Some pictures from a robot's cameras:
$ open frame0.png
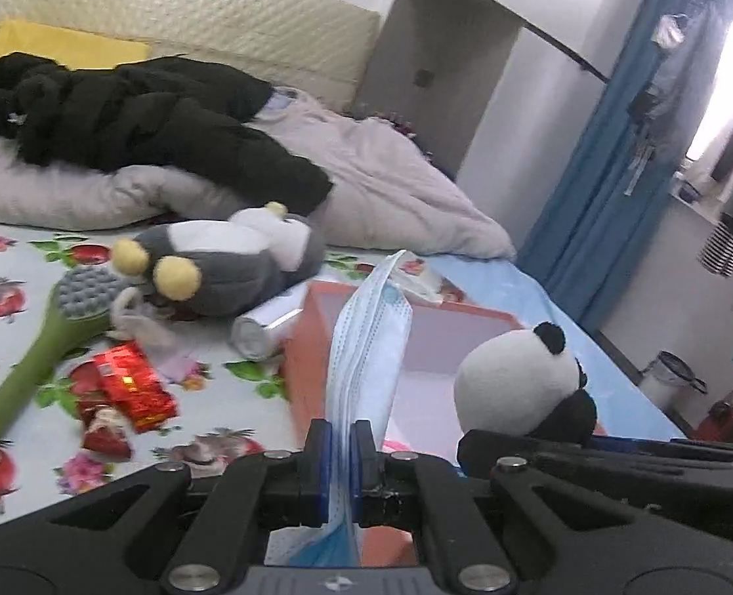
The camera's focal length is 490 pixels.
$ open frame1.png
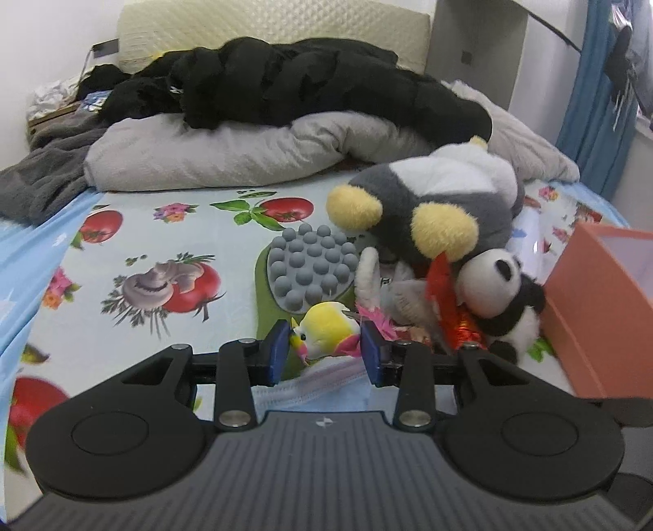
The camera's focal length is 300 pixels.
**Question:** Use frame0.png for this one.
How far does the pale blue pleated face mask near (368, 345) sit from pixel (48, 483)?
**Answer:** 34.6 centimetres

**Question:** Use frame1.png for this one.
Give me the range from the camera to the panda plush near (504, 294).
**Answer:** 21.4 centimetres

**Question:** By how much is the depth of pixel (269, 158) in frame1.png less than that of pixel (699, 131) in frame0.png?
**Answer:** 109.9 centimetres

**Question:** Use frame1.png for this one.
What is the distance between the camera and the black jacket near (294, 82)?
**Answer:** 45.2 centimetres

